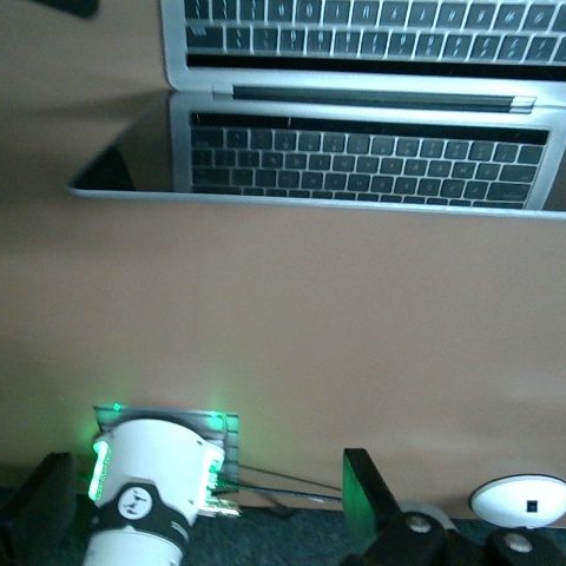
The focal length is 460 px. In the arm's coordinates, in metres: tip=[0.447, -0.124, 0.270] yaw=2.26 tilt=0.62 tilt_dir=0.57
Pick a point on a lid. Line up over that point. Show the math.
Lid: at (355, 155)
Where the gripper would land: (251, 146)
Offset right in the image ≈ 0.074 m
Offset up in the image ≈ 0.023 m
Image right, in the arm's axes = (cos(yaw), sin(yaw)) = (cos(2.26), sin(2.26)) = (-0.636, 0.772)
Image up, in the arm's axes = (-sin(yaw), cos(yaw)) = (-0.772, -0.636)
Move = offset right * image right + offset up * image up = 0.074 * (-0.636, 0.772) + 0.023 * (-0.772, -0.636) = (-0.065, 0.042) m
New position = tip + move = (0.447, -0.124) + (-0.065, 0.042) = (0.382, -0.082) m
Length of the move = sqrt((-0.065)^2 + 0.042^2) = 0.077 m
Lined up before the move (within 0.02 m)? 0.077 >= 0.02, so no
